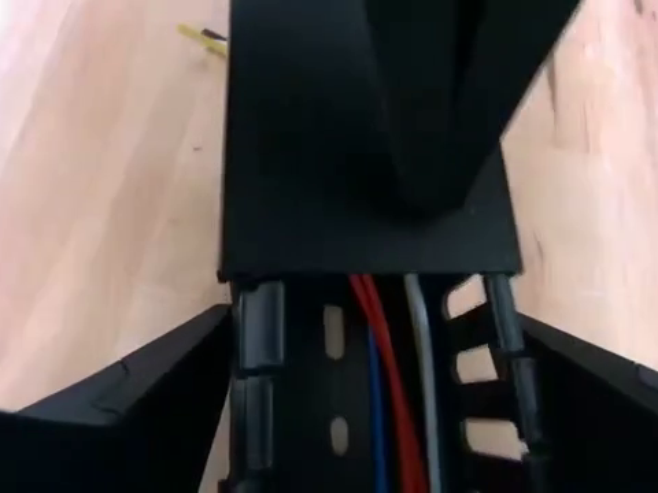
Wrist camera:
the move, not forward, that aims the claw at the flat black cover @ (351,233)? Left 0.5 cm, then up 3.0 cm.
